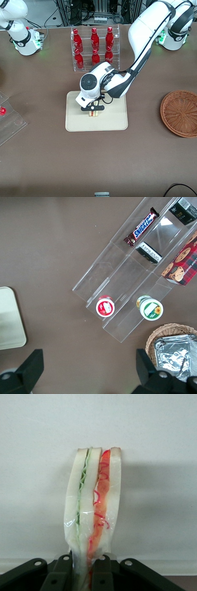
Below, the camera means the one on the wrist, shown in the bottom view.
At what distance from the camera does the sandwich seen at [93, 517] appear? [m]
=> About 0.129 metres
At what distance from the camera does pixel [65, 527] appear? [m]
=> About 0.127 metres
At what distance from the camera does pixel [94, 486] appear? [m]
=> About 0.144 metres
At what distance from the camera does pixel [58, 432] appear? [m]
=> About 0.177 metres
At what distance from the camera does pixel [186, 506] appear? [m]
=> About 0.202 metres
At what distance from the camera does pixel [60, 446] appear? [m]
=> About 0.182 metres
